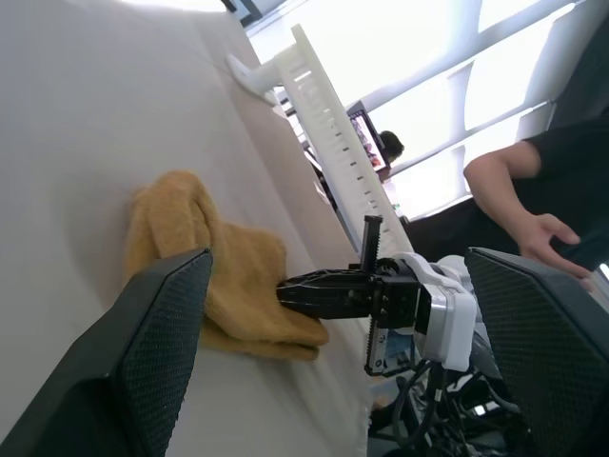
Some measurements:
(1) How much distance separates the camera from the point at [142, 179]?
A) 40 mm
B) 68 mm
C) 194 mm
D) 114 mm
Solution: C
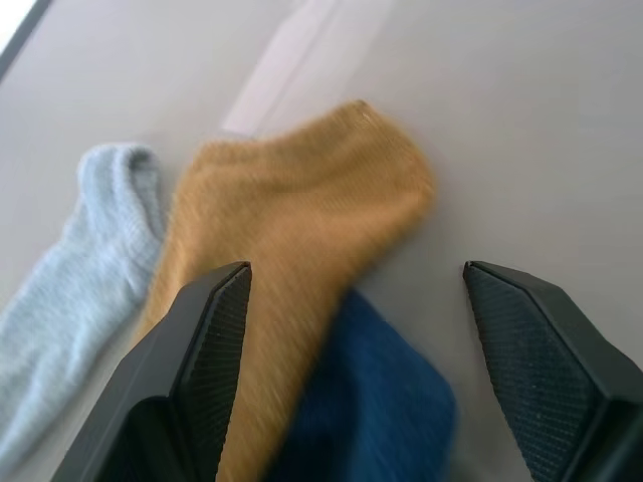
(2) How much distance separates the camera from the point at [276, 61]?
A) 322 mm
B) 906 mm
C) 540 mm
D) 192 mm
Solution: D
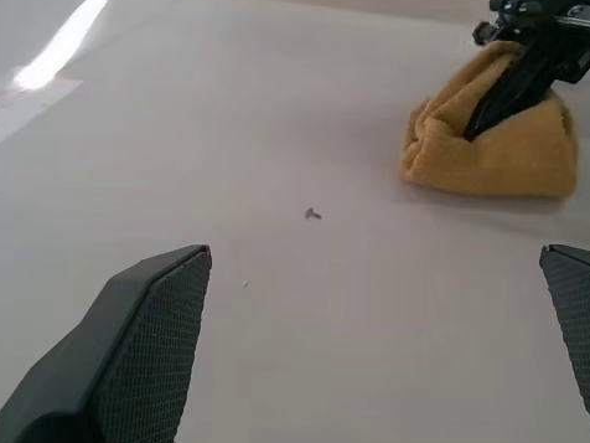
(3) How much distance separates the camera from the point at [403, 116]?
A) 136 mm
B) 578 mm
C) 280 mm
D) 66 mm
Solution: C
